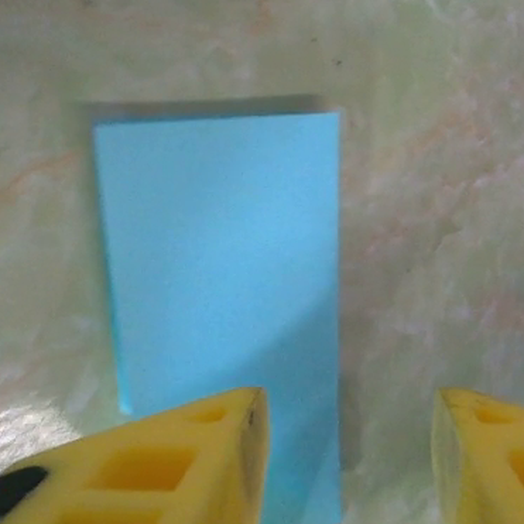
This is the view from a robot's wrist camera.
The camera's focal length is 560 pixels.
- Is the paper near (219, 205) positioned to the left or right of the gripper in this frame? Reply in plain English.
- In the photo, the paper is found to the left of the gripper.
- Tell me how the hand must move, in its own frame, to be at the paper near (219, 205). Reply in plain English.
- The fingertips will meet the paper near (219, 205) after a gripper-frame move of 0.050 m to the left, 0.029 m down and 0.113 m forward.
